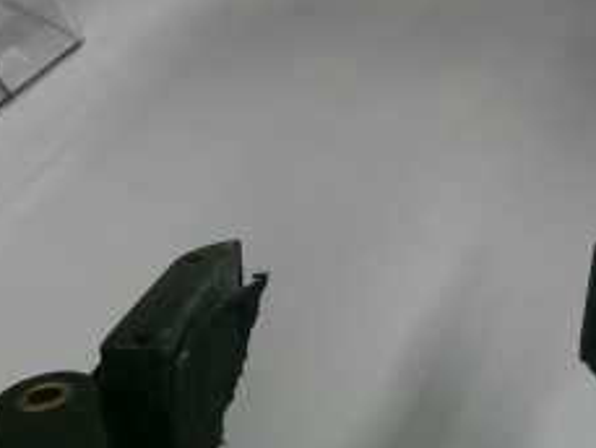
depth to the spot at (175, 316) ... 75 mm
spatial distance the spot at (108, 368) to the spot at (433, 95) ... 192 mm
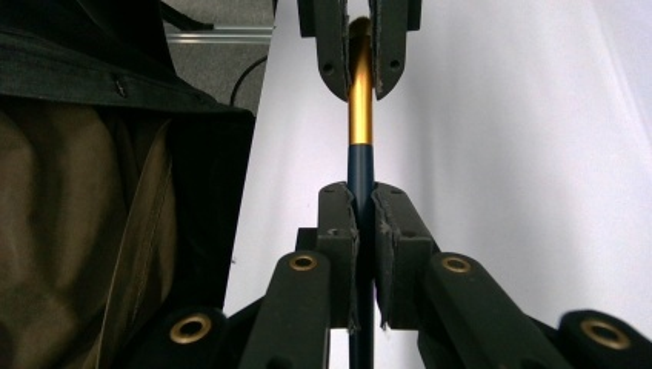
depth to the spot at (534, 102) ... 240 mm
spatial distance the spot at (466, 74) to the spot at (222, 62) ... 1098 mm
